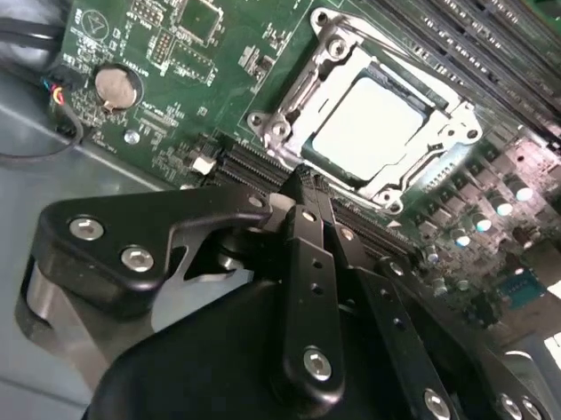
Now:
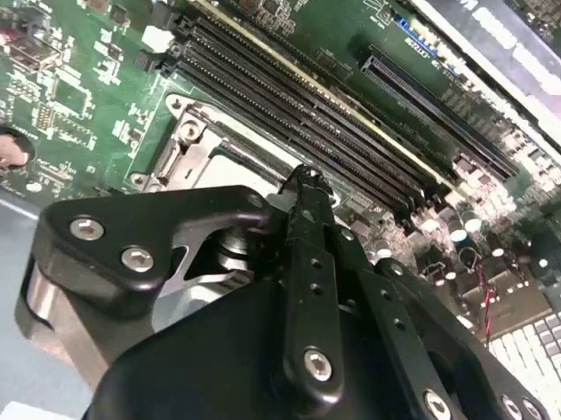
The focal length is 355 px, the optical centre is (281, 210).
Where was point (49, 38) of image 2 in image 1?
out of view
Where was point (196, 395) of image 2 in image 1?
on the gripper
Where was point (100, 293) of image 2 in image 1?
on the gripper
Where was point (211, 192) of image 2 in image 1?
on the gripper
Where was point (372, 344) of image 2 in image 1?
on the gripper
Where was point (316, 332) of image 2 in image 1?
on the gripper
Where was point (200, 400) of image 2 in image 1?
on the gripper
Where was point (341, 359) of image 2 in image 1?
on the gripper
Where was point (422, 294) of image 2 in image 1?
on the gripper
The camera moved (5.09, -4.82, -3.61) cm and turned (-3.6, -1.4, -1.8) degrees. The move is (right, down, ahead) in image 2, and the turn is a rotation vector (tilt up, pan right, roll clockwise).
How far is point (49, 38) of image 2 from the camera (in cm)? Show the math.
In image 1: out of view, so can't triangulate
Depth ≈ 16.3 cm
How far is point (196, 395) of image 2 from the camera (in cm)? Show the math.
In image 1: it moves with the camera, so can't triangulate
Depth ≈ 5.5 cm
